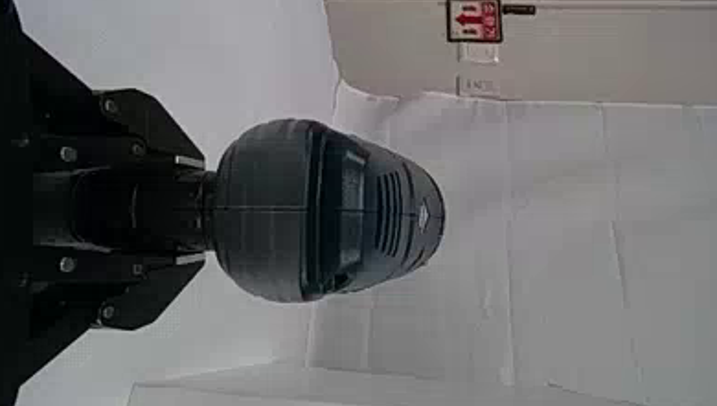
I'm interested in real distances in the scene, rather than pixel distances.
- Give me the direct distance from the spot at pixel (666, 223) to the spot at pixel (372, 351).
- About 69.2 cm.
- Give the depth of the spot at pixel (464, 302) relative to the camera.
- About 81.4 cm.
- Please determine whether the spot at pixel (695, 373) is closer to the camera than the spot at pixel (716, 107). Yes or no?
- Yes.
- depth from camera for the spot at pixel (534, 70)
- About 229.7 cm.
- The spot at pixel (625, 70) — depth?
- About 221.5 cm.
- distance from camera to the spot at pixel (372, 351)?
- About 79.1 cm.
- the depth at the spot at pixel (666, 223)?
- About 84.6 cm.
